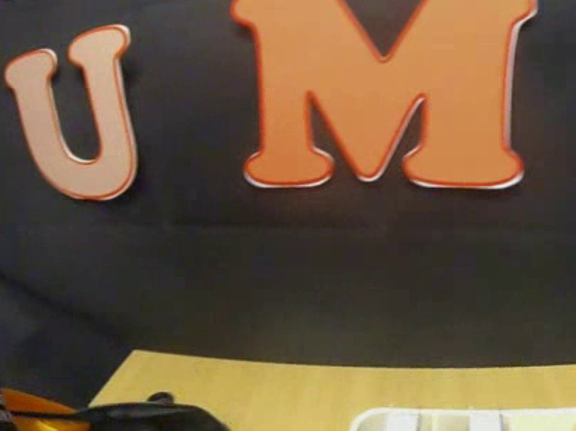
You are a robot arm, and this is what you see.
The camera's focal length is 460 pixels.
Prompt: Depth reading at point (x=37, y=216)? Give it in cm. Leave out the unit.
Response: 64.3

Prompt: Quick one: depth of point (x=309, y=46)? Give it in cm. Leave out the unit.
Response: 50.1

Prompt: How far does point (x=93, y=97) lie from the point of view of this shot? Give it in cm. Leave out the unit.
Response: 58.2

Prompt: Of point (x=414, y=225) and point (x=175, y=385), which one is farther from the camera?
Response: point (x=175, y=385)

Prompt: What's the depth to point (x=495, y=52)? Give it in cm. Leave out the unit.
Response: 44.5

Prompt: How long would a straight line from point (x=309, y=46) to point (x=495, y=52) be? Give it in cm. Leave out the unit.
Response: 21.7

